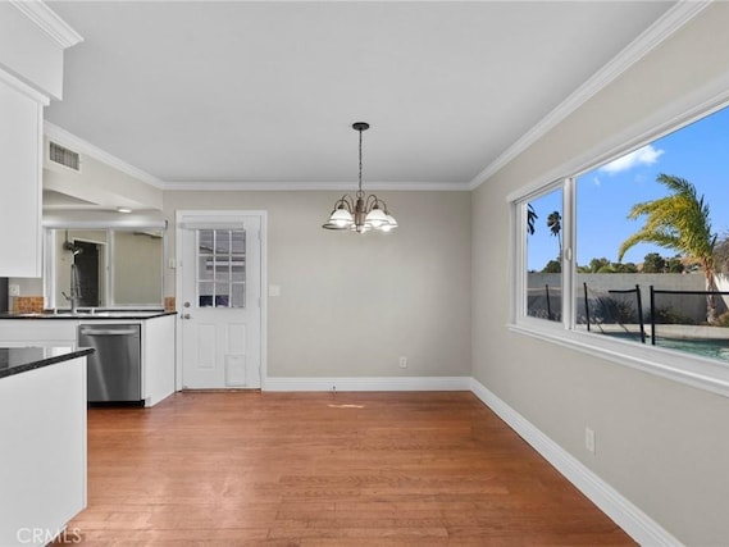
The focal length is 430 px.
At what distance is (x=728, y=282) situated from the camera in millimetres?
1773

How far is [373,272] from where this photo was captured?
494 centimetres

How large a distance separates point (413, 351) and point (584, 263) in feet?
8.29

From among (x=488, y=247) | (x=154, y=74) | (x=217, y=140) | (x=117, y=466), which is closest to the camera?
(x=154, y=74)

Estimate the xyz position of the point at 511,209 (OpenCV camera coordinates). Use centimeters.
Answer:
(130, -56, 381)

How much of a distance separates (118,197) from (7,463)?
3024 millimetres

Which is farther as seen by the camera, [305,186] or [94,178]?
[305,186]

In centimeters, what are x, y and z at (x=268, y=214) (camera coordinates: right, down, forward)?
(-110, -67, 491)

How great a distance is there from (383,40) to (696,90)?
1330 mm

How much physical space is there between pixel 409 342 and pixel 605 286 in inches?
104

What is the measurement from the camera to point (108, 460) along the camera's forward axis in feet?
9.81

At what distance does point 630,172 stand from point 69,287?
5.55 meters

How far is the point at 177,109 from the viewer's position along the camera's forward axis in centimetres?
281

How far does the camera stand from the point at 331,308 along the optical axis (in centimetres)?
492

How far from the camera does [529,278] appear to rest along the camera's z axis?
12.1 ft

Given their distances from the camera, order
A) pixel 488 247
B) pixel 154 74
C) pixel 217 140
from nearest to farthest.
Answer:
1. pixel 154 74
2. pixel 217 140
3. pixel 488 247

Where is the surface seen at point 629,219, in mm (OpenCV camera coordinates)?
(1452, -295, 2384)

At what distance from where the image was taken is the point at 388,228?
3.13 m

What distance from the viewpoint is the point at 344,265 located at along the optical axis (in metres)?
4.93

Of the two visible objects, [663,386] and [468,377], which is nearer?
[663,386]

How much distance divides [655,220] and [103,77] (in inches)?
119

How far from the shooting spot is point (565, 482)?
106 inches

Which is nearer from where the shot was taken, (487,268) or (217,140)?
(217,140)
